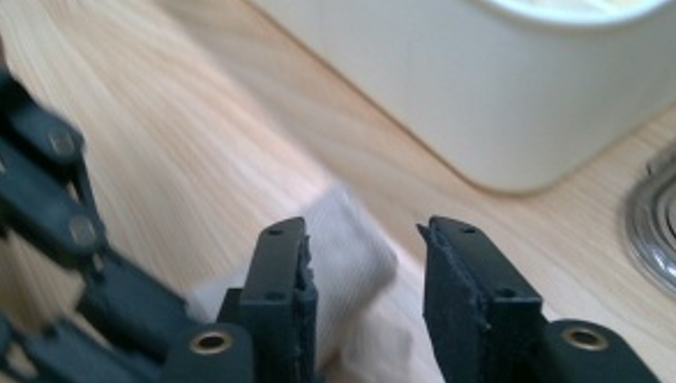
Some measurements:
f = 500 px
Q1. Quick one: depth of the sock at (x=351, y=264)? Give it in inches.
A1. 4.0

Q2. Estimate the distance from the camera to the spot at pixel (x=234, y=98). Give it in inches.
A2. 9.3

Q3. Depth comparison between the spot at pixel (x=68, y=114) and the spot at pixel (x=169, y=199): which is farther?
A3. spot at pixel (x=68, y=114)

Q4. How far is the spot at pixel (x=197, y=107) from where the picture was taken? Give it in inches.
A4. 9.2

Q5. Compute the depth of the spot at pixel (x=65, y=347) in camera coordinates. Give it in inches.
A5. 3.9

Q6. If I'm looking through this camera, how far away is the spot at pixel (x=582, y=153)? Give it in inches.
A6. 7.3

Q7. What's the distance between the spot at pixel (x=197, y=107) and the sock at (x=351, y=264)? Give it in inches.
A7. 6.2

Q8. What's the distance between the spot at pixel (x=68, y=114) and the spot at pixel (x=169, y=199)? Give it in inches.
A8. 3.2

